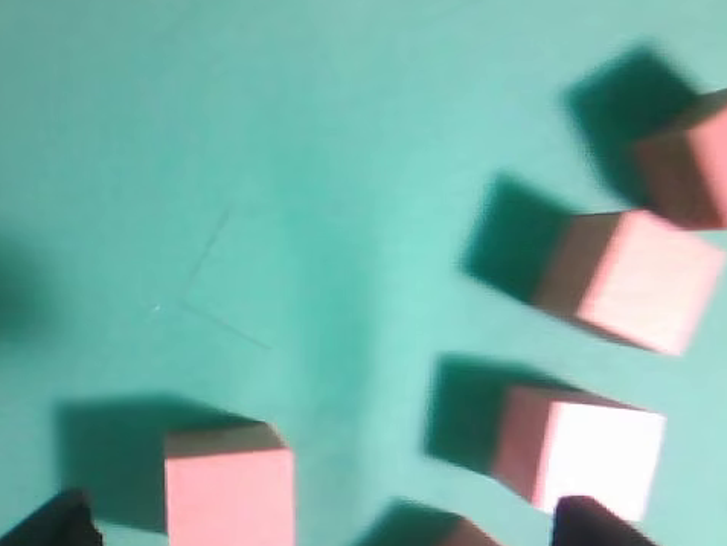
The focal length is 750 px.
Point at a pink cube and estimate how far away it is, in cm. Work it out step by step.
Pixel: (229, 475)
Endpoints: (167, 505), (293, 496)
Size in the image = sqrt((293 - 167)^2 + (505 - 496)^2) = 126 px
Actual size: about 3.0 cm
Depth = focal length * actual size / size in the image = 750 * 3.0 / 126 = 17.9 cm
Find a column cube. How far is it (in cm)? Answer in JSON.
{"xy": [567, 444], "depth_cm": 19.7}
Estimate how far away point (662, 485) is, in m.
0.240
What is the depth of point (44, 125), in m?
0.184
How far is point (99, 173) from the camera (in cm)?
18.9
